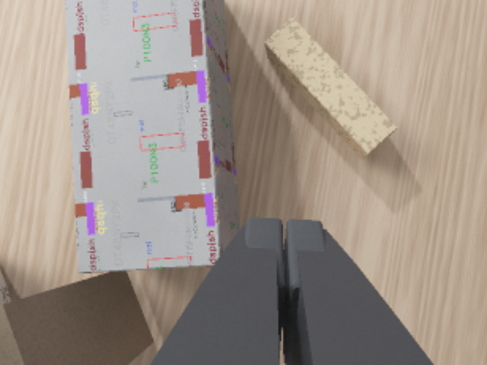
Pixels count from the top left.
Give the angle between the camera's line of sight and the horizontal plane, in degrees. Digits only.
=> 81
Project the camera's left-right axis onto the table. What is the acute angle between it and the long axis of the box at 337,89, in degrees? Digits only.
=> 49
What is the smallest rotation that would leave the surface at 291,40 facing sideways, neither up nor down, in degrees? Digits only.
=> 90
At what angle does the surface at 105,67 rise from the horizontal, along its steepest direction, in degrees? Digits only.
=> 0
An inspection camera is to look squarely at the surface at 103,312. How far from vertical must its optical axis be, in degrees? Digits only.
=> 90
